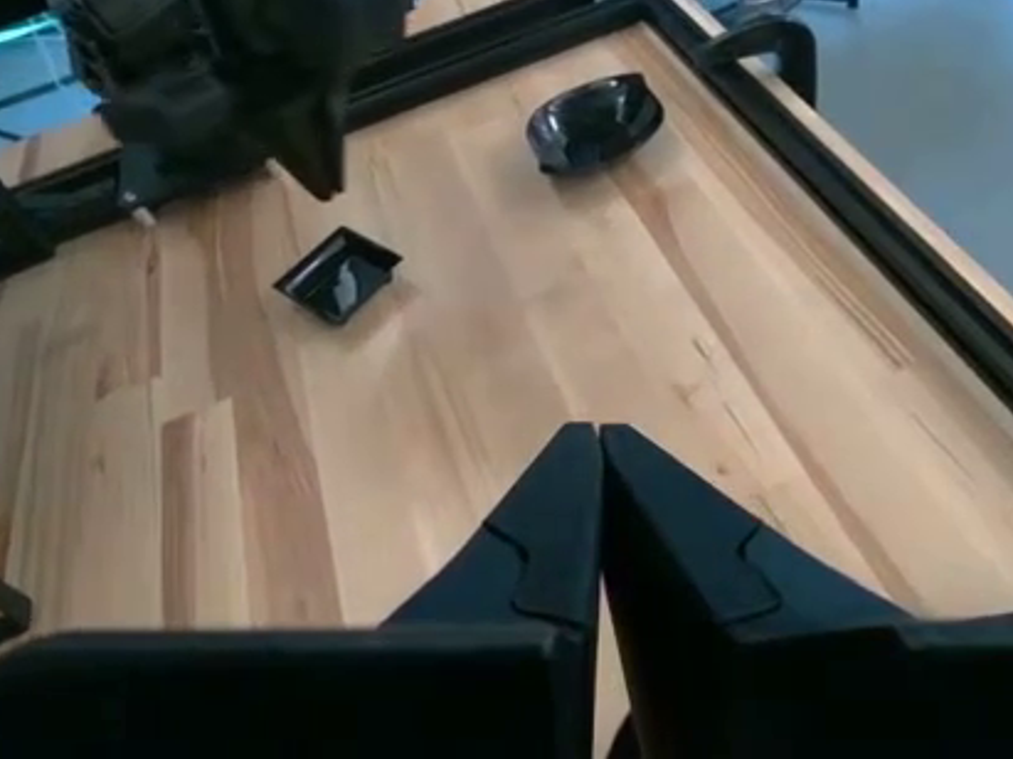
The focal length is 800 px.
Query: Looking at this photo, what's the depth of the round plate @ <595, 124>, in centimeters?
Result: 52.5 cm
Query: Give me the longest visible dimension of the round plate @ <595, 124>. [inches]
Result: 3.5 in
